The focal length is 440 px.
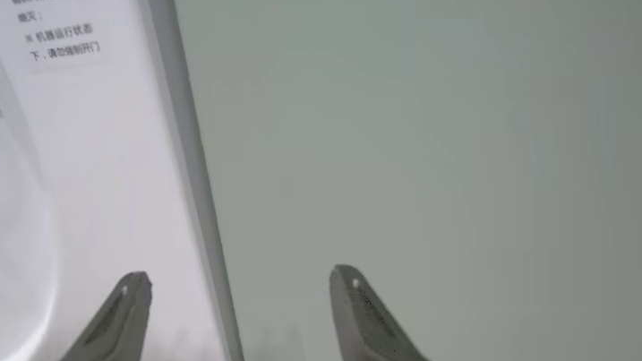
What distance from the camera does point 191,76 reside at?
17.2 centimetres

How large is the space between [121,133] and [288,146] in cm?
7.3

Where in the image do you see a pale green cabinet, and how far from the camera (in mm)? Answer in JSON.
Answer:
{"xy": [475, 174], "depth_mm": 202}

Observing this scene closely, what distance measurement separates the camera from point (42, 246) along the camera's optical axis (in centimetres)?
23.3

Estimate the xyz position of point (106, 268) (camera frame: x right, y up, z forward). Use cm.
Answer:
(-11.7, -4.8, 22.1)

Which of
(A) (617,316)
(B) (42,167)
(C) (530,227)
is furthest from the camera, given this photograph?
(A) (617,316)

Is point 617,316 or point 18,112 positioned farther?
point 617,316

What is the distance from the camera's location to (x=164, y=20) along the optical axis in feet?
0.535

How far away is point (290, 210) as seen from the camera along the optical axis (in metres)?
0.207

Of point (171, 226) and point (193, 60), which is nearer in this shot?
point (193, 60)

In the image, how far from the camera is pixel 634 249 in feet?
0.750

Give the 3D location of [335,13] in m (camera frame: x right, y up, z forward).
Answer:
(0.004, 0.059, 0.165)

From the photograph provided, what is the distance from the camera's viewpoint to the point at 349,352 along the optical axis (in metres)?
0.088

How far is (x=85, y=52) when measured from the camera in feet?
0.538

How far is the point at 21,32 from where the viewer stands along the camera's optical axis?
0.158 meters

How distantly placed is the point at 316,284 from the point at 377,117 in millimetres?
94

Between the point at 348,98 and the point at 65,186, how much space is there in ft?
0.449

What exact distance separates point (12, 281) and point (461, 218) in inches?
10.55
